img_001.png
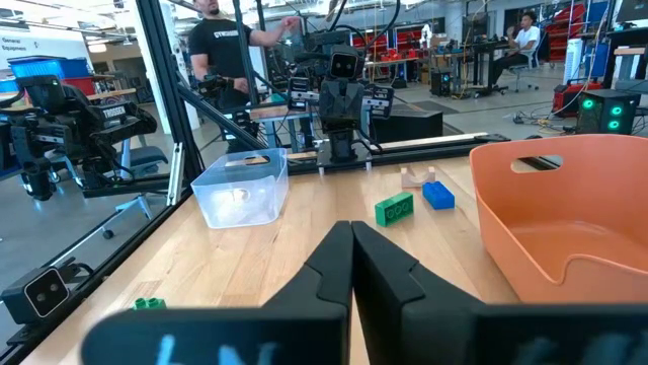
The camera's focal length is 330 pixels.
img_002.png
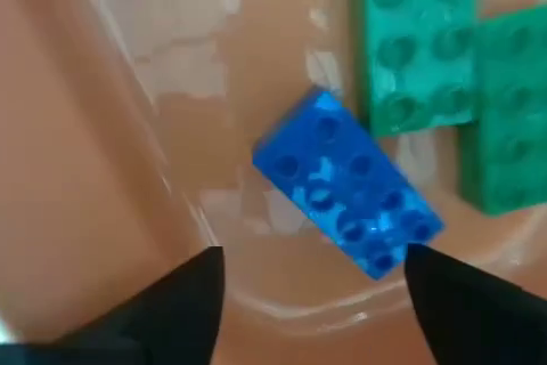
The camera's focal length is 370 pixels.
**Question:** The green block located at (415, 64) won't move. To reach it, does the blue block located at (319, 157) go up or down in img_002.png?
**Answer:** up

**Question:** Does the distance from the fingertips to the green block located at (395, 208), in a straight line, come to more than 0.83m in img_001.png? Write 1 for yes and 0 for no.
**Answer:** 0

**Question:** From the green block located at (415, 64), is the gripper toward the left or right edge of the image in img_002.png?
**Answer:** left

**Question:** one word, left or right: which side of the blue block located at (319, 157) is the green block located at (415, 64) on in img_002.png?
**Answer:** right

